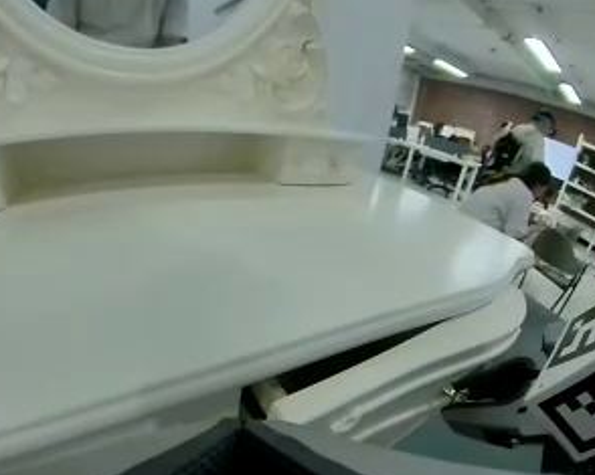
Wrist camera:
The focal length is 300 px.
<question>How far is point x=452, y=318 from where the picture was taken?</question>
<answer>287 mm.</answer>
<question>how far between point x=51, y=191 and point x=413, y=243</question>
<answer>475 mm.</answer>
<question>Estimate the camera's range to point x=51, y=191.</question>
<answer>331 mm.</answer>
<question>Depth of point x=173, y=385 from the viewer?</question>
<answer>135 mm.</answer>
